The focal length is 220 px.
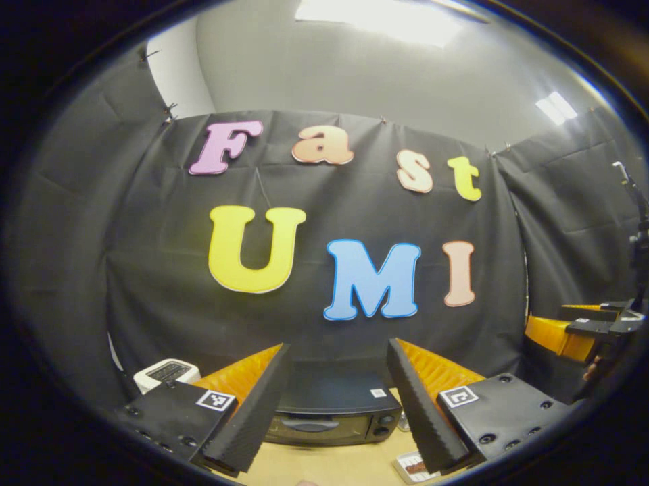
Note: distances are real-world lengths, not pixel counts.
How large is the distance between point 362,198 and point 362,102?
174.4 centimetres

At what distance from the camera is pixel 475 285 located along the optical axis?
2.591 feet

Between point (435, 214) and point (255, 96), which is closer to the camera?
point (435, 214)

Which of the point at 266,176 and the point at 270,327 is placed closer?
the point at 270,327

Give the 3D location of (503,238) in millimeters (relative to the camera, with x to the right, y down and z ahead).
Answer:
(870, -29, 787)

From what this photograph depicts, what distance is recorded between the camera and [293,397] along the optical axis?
379mm

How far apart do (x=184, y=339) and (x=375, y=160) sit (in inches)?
45.27

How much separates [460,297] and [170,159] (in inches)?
59.24

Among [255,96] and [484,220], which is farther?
[255,96]

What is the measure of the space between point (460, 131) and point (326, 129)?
195.9 centimetres

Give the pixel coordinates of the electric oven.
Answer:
(334, 415)

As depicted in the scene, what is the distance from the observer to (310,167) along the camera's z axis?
84.6 centimetres

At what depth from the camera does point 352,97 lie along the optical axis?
5.680 feet

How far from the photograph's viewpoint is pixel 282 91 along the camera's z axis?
172.6 cm

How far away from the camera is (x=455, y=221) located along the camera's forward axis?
861 mm

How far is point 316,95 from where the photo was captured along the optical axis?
5.758 ft

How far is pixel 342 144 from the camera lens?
0.889m

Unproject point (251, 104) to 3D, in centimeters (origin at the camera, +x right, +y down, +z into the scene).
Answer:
(-84.9, -178.6, 187.6)
